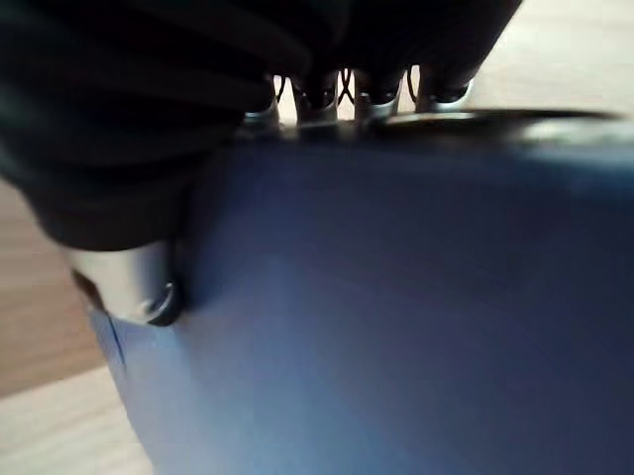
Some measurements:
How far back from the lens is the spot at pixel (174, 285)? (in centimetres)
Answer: Its depth is about 9.6 centimetres.
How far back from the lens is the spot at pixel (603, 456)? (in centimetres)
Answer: Its depth is about 4.5 centimetres.
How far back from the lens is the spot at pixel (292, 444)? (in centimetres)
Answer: Its depth is about 8.7 centimetres.
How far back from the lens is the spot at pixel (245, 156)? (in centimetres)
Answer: Its depth is about 6.9 centimetres.
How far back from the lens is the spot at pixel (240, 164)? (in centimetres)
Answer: Its depth is about 7.0 centimetres.
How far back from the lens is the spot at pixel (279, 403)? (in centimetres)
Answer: Its depth is about 8.6 centimetres.
